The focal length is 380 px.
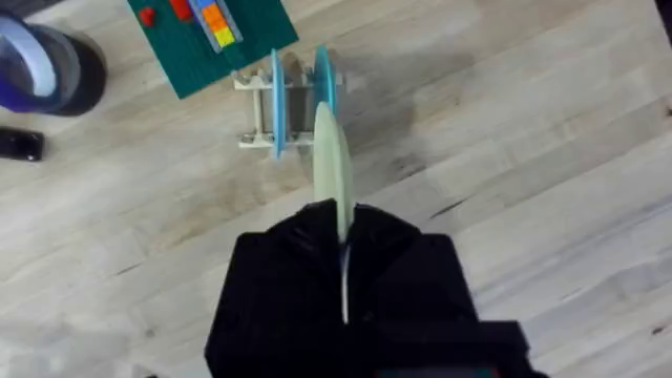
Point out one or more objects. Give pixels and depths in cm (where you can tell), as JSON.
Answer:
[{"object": "plate", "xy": [330, 172]}, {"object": "cream rack", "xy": [259, 111], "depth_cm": 46.0}, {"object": "mat", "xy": [187, 63], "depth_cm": 45.8}]

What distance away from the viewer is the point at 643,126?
1.610ft

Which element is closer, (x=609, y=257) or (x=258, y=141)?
(x=258, y=141)

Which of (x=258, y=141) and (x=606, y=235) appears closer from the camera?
(x=258, y=141)

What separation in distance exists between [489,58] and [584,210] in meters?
0.231

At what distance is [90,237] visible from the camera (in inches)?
18.53

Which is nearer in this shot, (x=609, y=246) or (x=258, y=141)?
(x=258, y=141)

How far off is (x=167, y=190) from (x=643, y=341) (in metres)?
0.650

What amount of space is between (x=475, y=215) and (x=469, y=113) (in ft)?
0.423

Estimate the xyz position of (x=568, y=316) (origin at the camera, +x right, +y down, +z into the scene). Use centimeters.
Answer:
(30.0, 17.5, 50.4)

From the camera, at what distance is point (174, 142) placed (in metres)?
0.466

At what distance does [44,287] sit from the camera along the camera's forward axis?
47.3 centimetres

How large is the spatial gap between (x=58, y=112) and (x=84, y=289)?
0.215m

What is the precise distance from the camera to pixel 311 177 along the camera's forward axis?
0.476 m

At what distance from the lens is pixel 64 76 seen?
1.350 ft

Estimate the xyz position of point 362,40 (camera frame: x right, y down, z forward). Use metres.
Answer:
(0.027, -0.174, 0.467)

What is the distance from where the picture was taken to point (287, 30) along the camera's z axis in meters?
0.459

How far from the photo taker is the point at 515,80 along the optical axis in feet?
1.570
